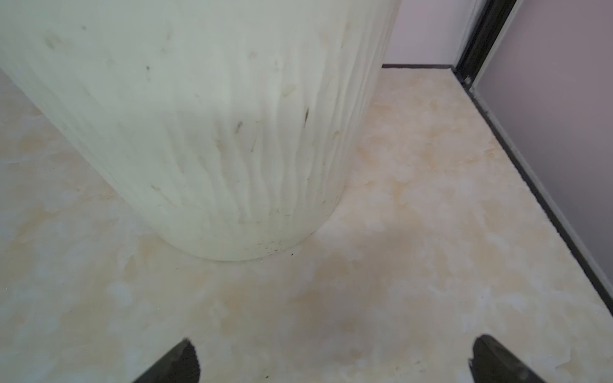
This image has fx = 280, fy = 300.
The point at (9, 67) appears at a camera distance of 12.9 cm.
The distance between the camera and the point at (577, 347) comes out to 22.1 cm.
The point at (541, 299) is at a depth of 24.5 cm.
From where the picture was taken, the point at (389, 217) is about 29.7 cm away.
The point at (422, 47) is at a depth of 49.9 cm.
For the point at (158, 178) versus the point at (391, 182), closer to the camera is the point at (158, 178).
